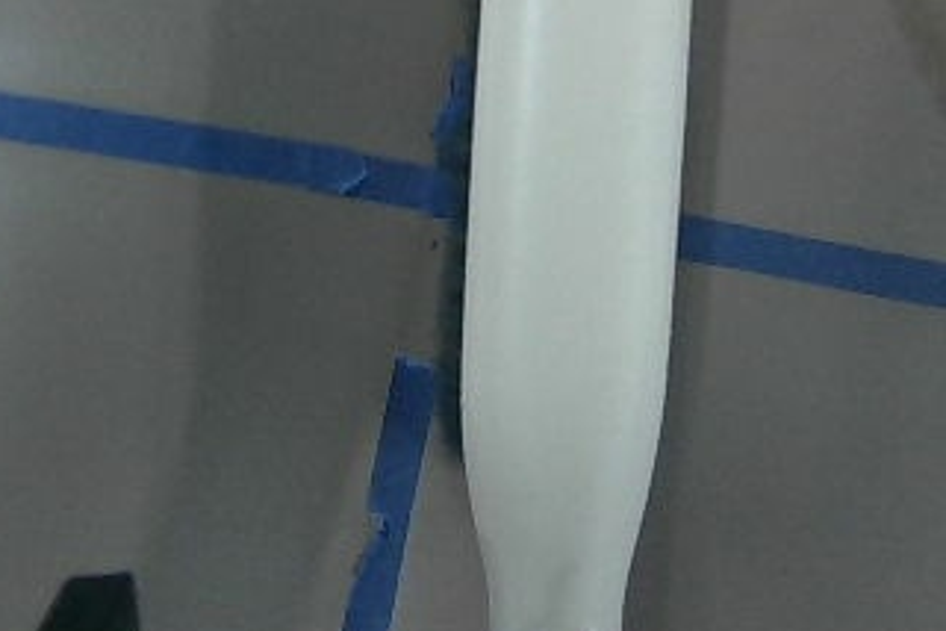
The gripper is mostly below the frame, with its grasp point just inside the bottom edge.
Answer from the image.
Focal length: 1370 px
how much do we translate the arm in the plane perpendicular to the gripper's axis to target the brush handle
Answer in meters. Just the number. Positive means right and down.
[0.011, -0.031]
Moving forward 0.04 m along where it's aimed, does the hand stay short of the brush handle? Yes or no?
yes
